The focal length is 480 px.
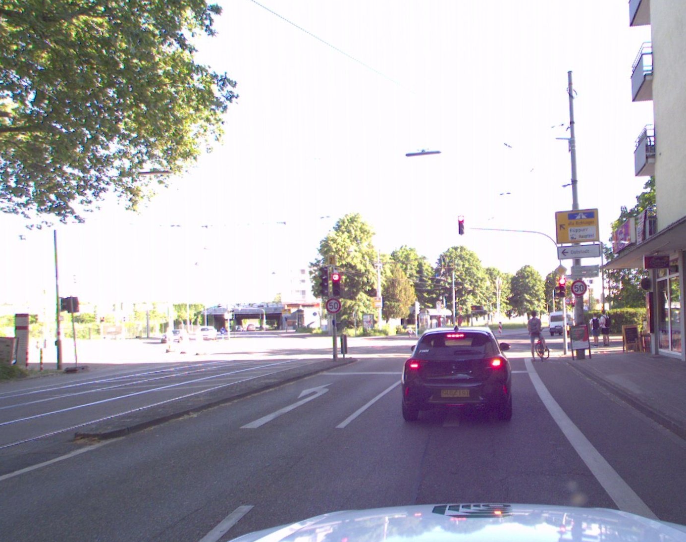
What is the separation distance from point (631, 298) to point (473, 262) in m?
40.0

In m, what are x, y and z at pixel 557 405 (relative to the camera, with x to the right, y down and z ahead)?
(3.74, 2.30, 7.60)

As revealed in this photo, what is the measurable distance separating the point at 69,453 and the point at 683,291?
45.0 ft

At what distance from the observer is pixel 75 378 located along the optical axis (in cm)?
1811

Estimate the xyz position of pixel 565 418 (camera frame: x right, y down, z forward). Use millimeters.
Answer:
(3381, 2205, 6587)

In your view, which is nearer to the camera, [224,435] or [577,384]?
[224,435]

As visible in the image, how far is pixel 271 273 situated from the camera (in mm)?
64595

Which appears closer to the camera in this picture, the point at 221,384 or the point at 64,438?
the point at 64,438

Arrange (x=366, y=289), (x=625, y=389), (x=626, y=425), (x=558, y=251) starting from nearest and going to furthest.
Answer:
1. (x=626, y=425)
2. (x=625, y=389)
3. (x=558, y=251)
4. (x=366, y=289)

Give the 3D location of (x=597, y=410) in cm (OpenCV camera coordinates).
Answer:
(411, 221, 688)

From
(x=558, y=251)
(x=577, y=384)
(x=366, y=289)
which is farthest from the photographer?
(x=366, y=289)

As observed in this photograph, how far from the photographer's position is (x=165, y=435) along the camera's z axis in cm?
728

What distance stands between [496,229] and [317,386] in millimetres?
11960

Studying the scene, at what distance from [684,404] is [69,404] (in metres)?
11.7

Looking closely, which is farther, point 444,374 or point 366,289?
point 366,289

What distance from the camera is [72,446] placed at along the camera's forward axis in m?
6.90

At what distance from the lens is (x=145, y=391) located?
12.8 meters

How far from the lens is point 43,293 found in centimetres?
3716

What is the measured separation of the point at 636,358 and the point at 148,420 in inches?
510

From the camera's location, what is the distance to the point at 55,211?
26.1 meters

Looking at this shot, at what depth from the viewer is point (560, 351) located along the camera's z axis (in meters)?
20.8

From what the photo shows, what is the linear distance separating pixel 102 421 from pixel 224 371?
8794mm

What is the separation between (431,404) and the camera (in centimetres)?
674
